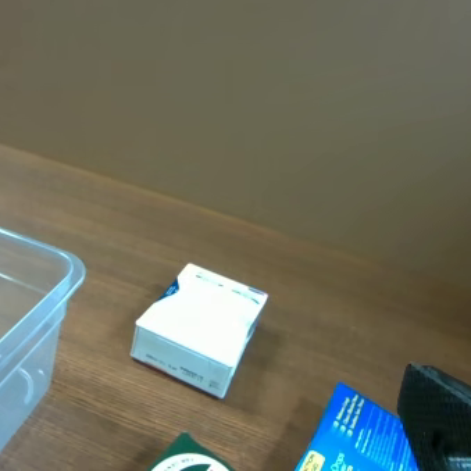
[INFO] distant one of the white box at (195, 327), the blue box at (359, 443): the white box
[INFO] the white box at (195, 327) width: 8.0 centimetres
